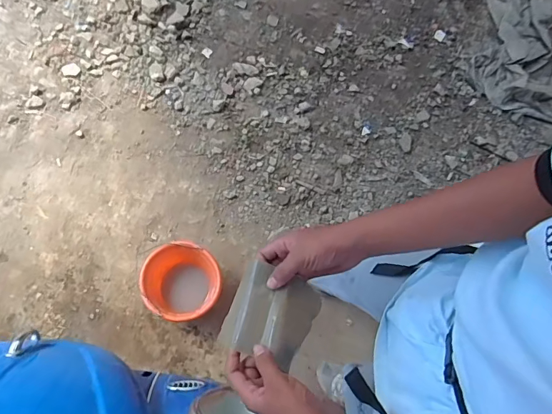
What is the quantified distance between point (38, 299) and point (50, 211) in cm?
30.2

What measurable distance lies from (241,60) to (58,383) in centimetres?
134.4

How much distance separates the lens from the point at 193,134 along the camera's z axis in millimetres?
1571

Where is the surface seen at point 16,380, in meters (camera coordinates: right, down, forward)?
(-0.495, 0.332, 0.768)

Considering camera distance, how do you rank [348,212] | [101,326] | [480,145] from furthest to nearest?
[480,145] > [348,212] > [101,326]

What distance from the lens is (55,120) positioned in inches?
59.61

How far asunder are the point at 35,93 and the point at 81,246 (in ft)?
2.079

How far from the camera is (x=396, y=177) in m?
1.623

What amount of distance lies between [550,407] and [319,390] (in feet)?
3.829

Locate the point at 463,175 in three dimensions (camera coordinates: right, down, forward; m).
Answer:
(0.724, -0.120, 1.656)

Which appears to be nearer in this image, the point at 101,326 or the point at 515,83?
the point at 101,326

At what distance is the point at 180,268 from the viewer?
144.2cm

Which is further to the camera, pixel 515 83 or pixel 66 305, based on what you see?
pixel 515 83

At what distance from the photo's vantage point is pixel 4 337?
1.295 meters

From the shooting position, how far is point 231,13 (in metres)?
1.752

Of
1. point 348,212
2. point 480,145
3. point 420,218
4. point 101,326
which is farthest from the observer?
point 480,145

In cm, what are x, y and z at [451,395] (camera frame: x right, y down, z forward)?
(19.6, 21.0, 47.2)

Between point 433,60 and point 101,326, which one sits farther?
point 433,60

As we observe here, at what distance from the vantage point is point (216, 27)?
67.80 inches

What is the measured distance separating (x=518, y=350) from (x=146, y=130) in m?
1.467

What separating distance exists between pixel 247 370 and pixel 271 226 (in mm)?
1010

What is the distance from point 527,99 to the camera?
1.756 m

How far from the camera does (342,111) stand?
1.678 m
